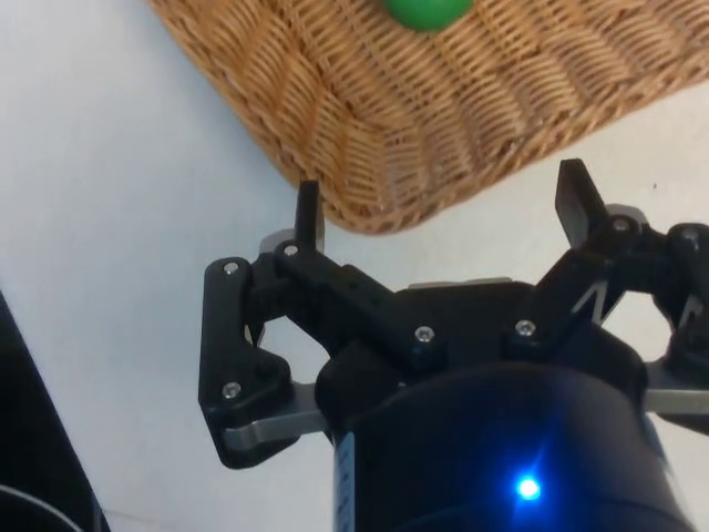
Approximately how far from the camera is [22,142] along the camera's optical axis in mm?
396

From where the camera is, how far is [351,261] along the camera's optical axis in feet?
1.431

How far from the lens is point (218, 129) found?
1.266ft

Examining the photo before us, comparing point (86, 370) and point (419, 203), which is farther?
point (86, 370)

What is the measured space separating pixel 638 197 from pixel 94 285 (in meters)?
0.352

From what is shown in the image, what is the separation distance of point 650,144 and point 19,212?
0.381m

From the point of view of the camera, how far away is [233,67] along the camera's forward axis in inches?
11.90

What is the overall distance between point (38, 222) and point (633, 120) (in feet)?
1.186

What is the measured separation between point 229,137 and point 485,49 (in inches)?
5.91

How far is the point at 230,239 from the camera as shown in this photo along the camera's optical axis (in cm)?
43.0

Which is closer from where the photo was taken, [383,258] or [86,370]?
[383,258]

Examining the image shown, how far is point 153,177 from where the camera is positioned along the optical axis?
0.406 m

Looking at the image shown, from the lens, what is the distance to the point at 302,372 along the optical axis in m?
0.497

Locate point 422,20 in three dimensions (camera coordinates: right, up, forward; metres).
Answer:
(0.031, 0.121, 0.320)

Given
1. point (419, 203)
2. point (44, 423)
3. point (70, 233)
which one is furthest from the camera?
point (44, 423)

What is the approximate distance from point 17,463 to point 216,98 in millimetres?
385

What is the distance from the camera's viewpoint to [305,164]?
1.068ft

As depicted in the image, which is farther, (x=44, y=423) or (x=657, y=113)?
(x=44, y=423)

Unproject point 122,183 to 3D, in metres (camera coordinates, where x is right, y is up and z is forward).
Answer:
(-0.141, 0.057, 0.409)

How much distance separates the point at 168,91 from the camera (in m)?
0.374

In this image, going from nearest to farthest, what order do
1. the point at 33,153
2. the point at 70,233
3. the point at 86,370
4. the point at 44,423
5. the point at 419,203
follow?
the point at 419,203, the point at 33,153, the point at 70,233, the point at 86,370, the point at 44,423

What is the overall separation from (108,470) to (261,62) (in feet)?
1.322

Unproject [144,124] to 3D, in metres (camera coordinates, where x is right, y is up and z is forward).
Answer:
(-0.121, 0.087, 0.386)
